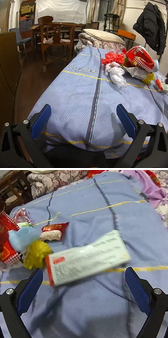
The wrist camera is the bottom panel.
The distance from the camera to the yellow wad at [37, 253] is 6 inches.
The distance between the lens and the snack bag at [2, 245] is 5 inches.
From the yellow wad at [37, 253] to the small red packet at [53, 231] it is 2 inches.
